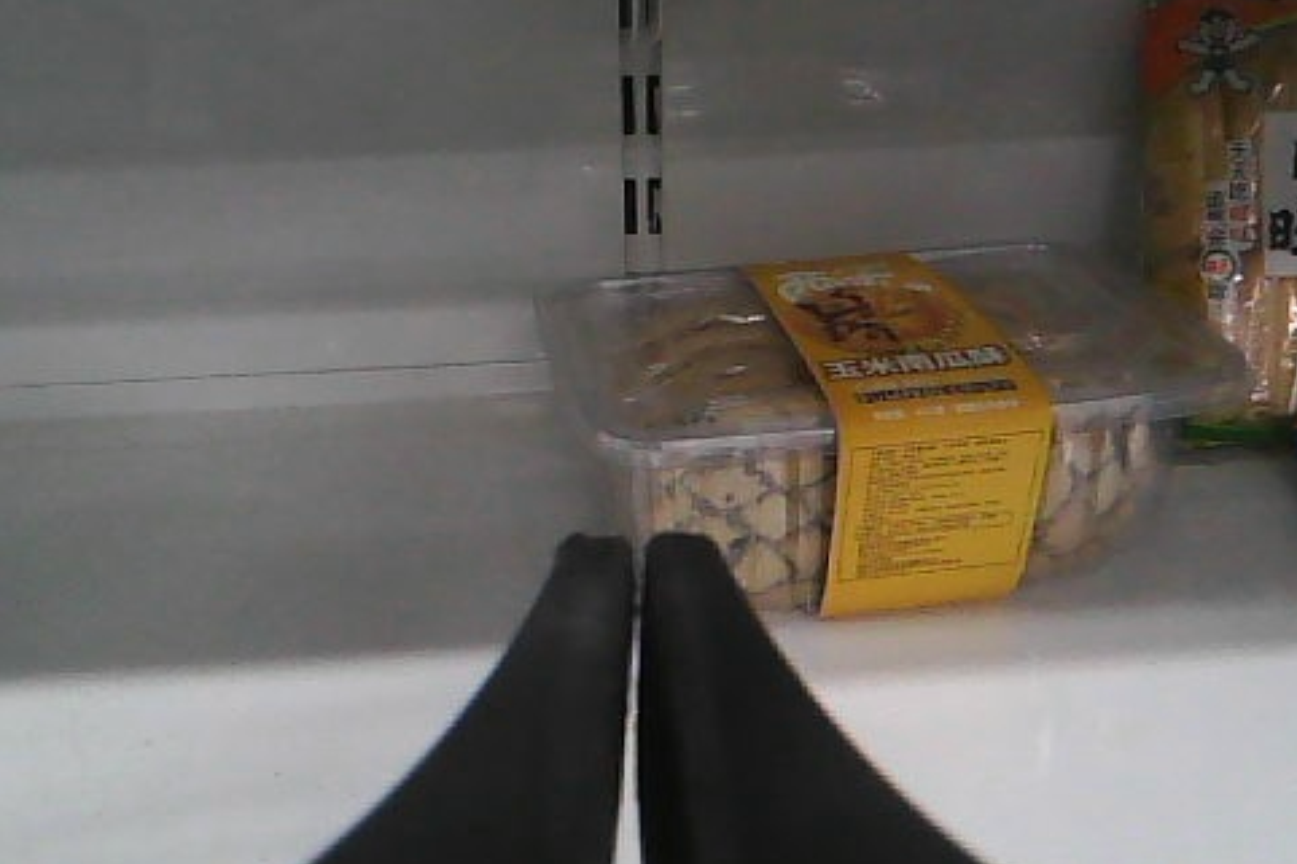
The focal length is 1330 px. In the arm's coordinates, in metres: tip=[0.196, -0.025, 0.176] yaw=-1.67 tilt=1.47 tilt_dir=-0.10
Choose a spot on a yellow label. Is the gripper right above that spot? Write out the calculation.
Yellow label: at (881, 407)
Going straight down, the gripper lands: below the image
Error right in the image ~ 0.080 m
Error up in the image ~ 0.283 m
Image right, in the arm's axes = (cos(yaw), sin(yaw)) = (cos(-1.67), sin(-1.67)) = (-0.099, -0.995)
Image up, in the arm's axes = (-sin(yaw), cos(yaw)) = (0.995, -0.099)
Move = error right * image right + error up * image up = 0.080 * (-0.099, -0.995) + 0.283 * (0.995, -0.099) = (0.274, -0.108) m
Goal = tip + move = (0.196, -0.025) + (0.274, -0.108) = (0.470, -0.133) m
Distance to move = sqrt(0.274**2 + (-0.108)**2) = 0.295 m
Lined up (within 0.02 m)? 0.295 >= 0.02, so no
